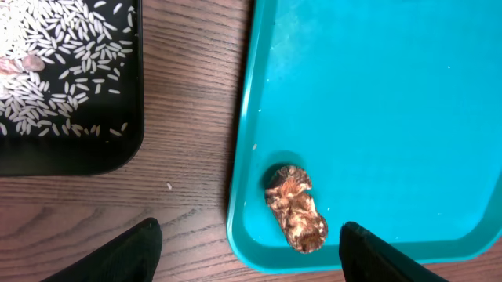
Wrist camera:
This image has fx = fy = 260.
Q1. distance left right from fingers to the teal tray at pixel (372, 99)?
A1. right by 9.6 centimetres

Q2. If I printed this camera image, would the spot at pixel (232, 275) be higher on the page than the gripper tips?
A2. no

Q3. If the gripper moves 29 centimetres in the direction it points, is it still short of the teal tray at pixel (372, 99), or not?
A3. no

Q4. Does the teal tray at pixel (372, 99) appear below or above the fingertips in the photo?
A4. above

